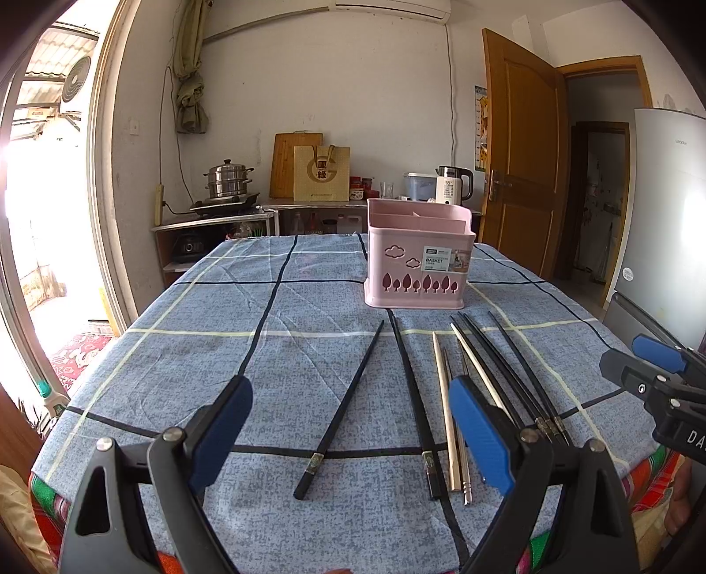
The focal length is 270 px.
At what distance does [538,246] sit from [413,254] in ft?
5.63

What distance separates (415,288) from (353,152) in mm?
1512

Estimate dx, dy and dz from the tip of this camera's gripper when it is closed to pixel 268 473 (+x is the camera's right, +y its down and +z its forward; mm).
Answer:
(-54, 79, 21)

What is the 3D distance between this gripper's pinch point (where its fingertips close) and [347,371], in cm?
12.8

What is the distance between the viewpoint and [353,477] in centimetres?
15.4

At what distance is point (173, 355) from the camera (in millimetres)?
257

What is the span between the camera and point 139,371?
226mm

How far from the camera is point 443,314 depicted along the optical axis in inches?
13.95

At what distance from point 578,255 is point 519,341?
3477mm

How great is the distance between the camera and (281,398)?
218 mm

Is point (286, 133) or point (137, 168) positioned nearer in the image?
point (137, 168)

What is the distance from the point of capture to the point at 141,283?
3.715 feet

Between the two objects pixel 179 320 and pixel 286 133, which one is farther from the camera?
pixel 286 133

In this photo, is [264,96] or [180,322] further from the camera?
[264,96]

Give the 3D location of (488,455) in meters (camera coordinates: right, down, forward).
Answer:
(0.044, 0.048, 0.068)

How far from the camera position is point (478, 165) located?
1.60 metres

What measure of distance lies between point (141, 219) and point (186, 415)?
1400mm

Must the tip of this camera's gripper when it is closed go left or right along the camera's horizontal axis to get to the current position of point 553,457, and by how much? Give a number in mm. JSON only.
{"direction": "right", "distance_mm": 59}

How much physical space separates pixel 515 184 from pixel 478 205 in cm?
39.4

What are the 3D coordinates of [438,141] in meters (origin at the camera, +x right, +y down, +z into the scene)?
(0.604, -1.096, 1.523)

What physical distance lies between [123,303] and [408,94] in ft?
6.96

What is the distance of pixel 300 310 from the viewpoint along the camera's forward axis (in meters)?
0.35

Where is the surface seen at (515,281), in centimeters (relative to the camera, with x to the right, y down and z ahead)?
(32.9, -4.3, 46.6)

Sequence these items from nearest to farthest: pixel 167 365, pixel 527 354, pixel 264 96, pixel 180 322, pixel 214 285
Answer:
pixel 167 365 → pixel 527 354 → pixel 180 322 → pixel 214 285 → pixel 264 96

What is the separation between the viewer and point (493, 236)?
1.40 meters

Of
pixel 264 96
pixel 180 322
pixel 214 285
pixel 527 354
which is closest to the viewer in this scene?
pixel 527 354

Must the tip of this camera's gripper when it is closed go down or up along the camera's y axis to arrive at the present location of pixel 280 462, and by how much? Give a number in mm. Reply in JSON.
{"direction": "down", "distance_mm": 75}
